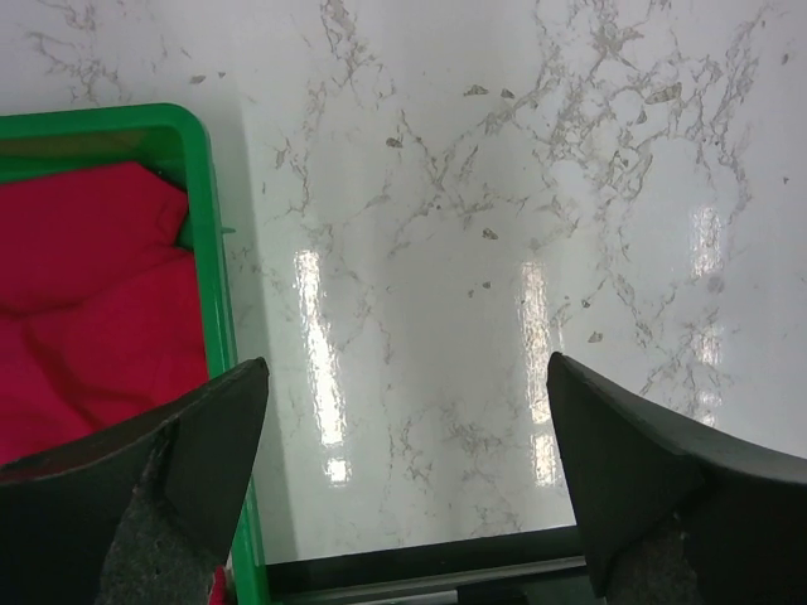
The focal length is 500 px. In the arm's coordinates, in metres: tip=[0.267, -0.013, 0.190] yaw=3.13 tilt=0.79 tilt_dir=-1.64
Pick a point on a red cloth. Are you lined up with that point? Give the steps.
Red cloth: pixel (102, 343)
Going straight down, the gripper lands at: (392, 308)
Offset right in the image ≈ -0.175 m
Offset up in the image ≈ -0.017 m
Image right, in the arm's axes = (cos(yaw), sin(yaw)) = (cos(3.13), sin(3.13)) = (-1.000, 0.012)
Image up, in the arm's axes = (-sin(yaw), cos(yaw)) = (-0.012, -1.000)
Move = offset right · image right + offset up · image up = -0.175 · (-1.000, 0.012) + (-0.017) · (-0.012, -1.000) = (0.175, 0.015) m
Target = tip + move = (0.267, -0.013) + (0.175, 0.015) = (0.442, 0.002) m
Distance to move = √(0.175² + 0.015²) = 0.176 m
Lined up (within 0.02 m)? 0.176 ≥ 0.02, so no
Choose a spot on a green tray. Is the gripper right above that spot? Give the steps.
Green tray: pixel (164, 138)
Going straight down, the gripper lands at: (392, 308)
Offset right in the image ≈ -0.123 m
Offset up in the image ≈ 0.099 m
Image right, in the arm's axes = (cos(yaw), sin(yaw)) = (cos(3.13), sin(3.13)) = (-1.000, 0.012)
Image up, in the arm's axes = (-sin(yaw), cos(yaw)) = (-0.012, -1.000)
Move = offset right · image right + offset up · image up = -0.123 · (-1.000, 0.012) + 0.099 · (-0.012, -1.000) = (0.122, -0.100) m
Target = tip + move = (0.267, -0.013) + (0.122, -0.100) = (0.389, -0.113) m
Distance to move = √(0.122² + (-0.100)²) = 0.158 m
Lined up (within 0.02 m)? 0.158 ≥ 0.02, so no
